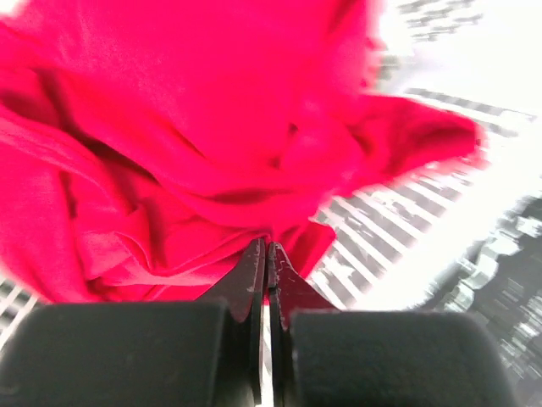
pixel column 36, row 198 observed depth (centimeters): 15.6
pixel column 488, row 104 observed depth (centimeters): 17.2
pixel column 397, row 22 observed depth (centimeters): 21.3
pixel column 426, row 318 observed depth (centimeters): 3.3
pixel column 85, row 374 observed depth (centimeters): 2.9
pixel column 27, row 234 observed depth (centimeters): 15.7
